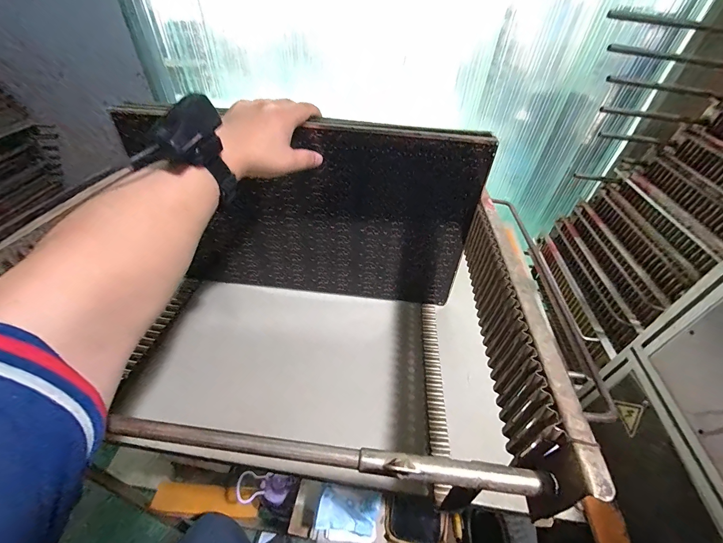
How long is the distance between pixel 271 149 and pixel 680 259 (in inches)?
28.32

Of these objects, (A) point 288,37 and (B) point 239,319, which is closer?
(B) point 239,319

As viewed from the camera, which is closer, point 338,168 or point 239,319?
point 338,168

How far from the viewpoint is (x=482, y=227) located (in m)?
0.404

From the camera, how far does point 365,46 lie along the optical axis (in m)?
1.367

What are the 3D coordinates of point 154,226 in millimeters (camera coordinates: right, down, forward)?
(-161, -35, 242)

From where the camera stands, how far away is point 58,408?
6.86 inches

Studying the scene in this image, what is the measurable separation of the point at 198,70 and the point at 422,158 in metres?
1.216

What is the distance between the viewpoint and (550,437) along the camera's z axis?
0.697 feet

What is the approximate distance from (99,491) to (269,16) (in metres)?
1.624

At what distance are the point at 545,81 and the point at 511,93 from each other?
0.384 feet

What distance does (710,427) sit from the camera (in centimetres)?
31.8

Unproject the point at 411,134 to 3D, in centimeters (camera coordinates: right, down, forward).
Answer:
(6.4, -17.4, 39.5)

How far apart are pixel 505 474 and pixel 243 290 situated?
19.84 inches

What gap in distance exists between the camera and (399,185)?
445 millimetres

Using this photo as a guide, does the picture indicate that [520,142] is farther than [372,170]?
Yes

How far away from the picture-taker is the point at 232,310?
1.831 ft

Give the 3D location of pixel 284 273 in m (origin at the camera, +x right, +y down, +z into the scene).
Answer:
(-0.144, 0.003, 0.579)

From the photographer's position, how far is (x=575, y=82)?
1.151 m

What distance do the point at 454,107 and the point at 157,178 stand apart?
1.528m

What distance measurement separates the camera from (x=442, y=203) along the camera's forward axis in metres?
0.451

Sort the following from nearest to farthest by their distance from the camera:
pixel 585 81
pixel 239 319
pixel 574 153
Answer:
pixel 239 319, pixel 585 81, pixel 574 153

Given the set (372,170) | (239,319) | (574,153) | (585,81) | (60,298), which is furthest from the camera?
(574,153)
